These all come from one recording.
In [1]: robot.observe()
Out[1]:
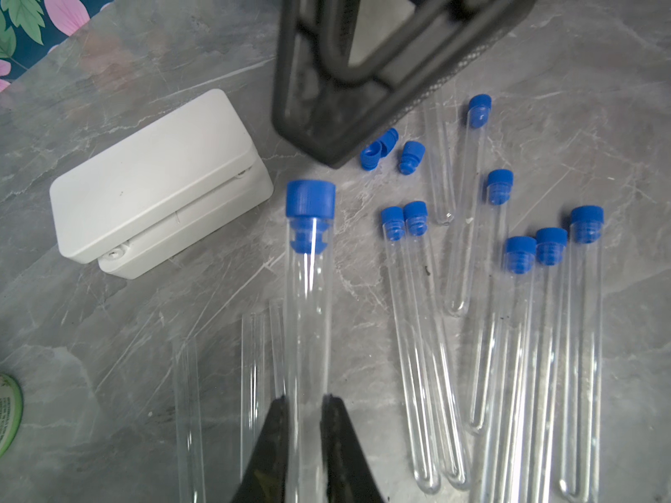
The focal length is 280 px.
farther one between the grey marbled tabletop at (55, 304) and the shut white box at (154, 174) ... the grey marbled tabletop
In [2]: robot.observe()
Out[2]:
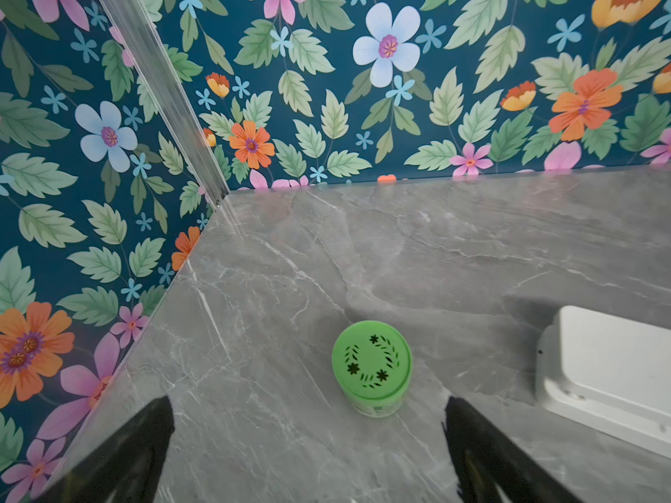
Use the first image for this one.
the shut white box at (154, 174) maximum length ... 14 centimetres
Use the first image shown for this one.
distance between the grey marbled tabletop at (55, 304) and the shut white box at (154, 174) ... 15 centimetres
